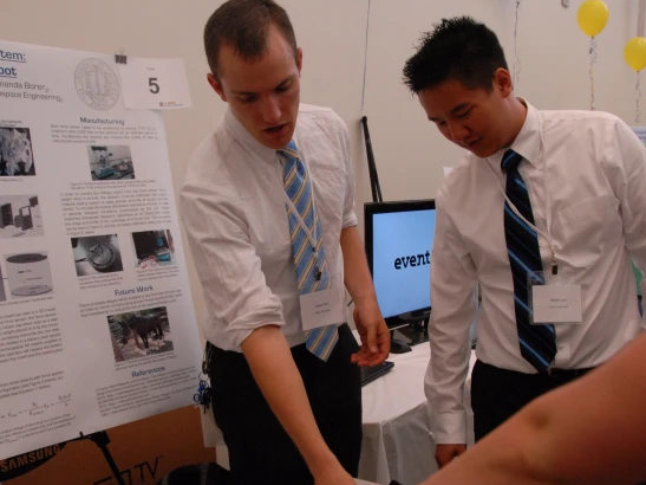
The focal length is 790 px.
**Question:** camera to the black and blue striped tie at (526, 267) distance pls
Answer in a sentence.
**Answer:** From the viewpoint of this photo, the black and blue striped tie at (526, 267) is 1.63 metres away.

**Question:** Tell me how far into the scene the poster easel stand at (121, 483) sits, measured from the camera. Answer in a sentence.
**Answer:** From the viewpoint of this photo, the poster easel stand at (121, 483) is 1.89 metres away.

**Question:** distance from camera to point (78, 235)? Answer in a sentence.
**Answer:** The image puts point (78, 235) at a depth of 1.74 metres.

**Question:** please estimate depth for the computer monitor
Answer in a sentence.
**Answer:** Looking through the camera, the computer monitor is about 2.55 metres away.

**Question:** How much extra depth does point (387, 159) have over point (67, 416)? Answer in a sentence.
**Answer:** The depth offset of point (387, 159) relative to point (67, 416) is 1.65 metres.

**Question:** What's the z-distance of point (157, 88) from the camera? Answer in a sentence.
**Answer:** The estimated depth of point (157, 88) from the camera is 1.88 metres.

